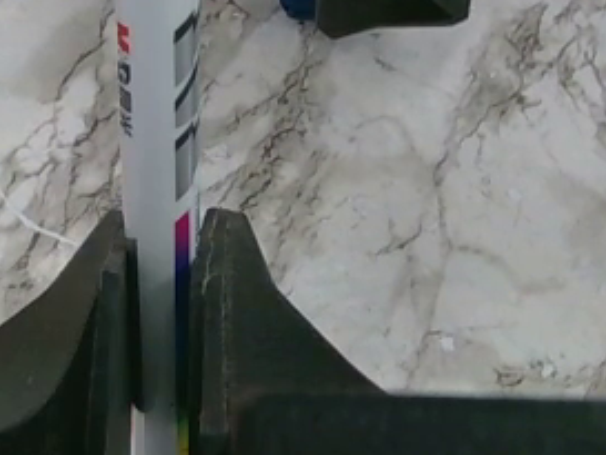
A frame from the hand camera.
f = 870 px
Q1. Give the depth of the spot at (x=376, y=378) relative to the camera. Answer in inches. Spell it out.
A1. fourteen inches

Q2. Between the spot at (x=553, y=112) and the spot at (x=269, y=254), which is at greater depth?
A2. the spot at (x=553, y=112)

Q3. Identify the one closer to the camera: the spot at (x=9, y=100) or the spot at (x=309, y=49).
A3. the spot at (x=9, y=100)

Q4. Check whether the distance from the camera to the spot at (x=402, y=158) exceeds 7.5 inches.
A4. yes

